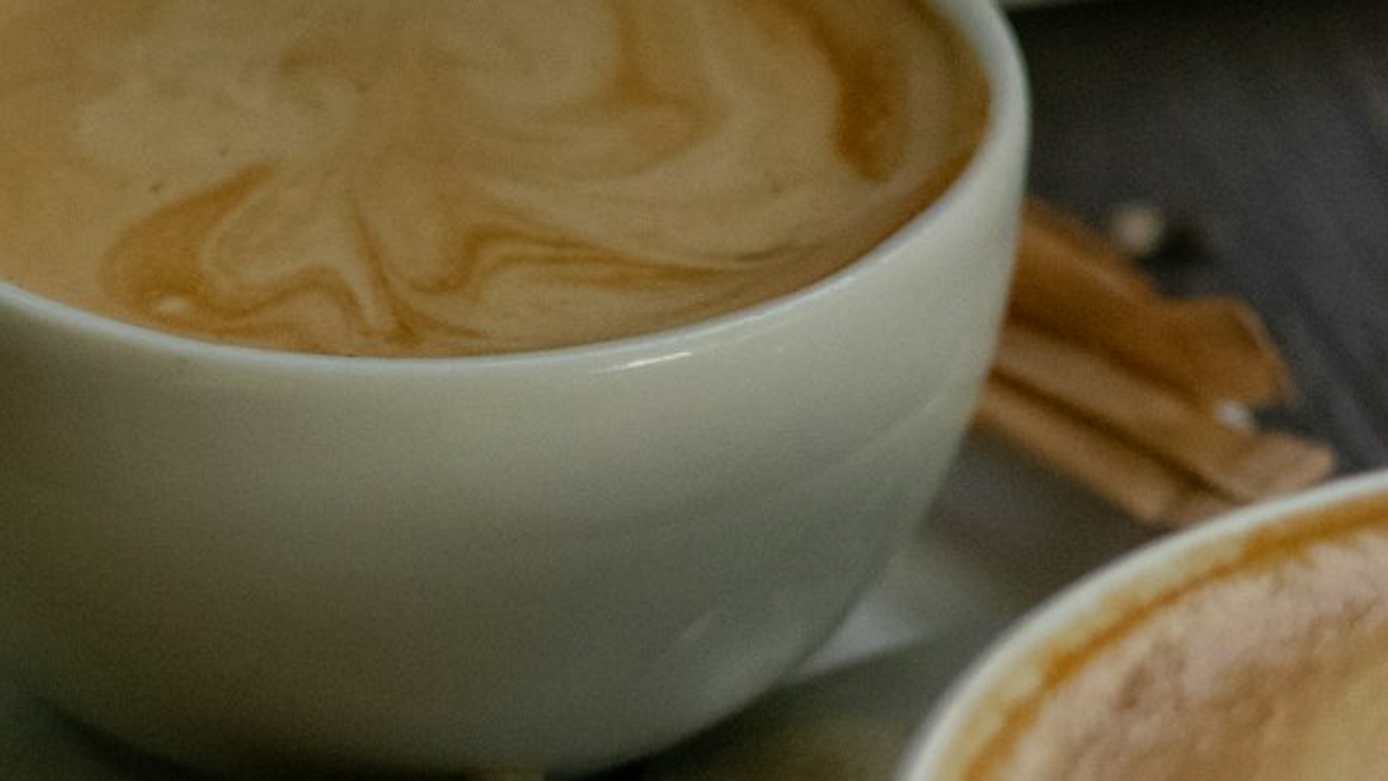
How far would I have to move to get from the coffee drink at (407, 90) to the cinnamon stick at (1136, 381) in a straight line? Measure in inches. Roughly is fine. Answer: Looks like 3 inches.
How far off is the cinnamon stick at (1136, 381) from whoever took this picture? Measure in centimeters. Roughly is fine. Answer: I'd estimate 46 centimeters.
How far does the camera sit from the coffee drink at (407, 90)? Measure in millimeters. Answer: About 436 millimeters from the camera.
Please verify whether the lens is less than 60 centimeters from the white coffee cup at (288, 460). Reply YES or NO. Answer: YES
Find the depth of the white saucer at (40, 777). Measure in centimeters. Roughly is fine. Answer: Estimated at 43 centimeters.
